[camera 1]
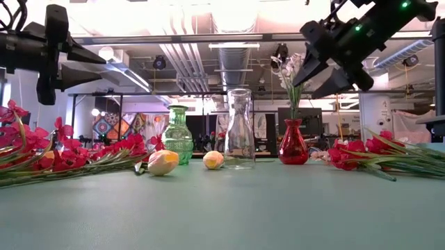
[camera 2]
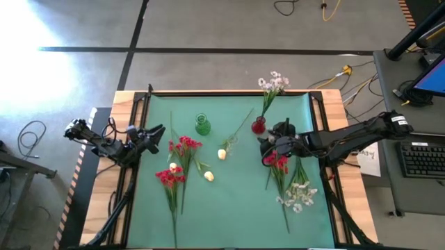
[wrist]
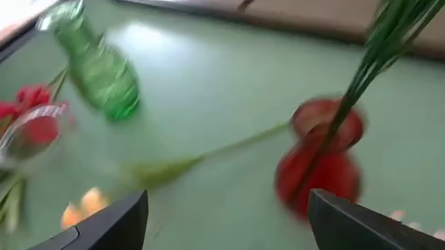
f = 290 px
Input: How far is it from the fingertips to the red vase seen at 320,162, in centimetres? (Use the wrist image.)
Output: Distance is 10.5cm.
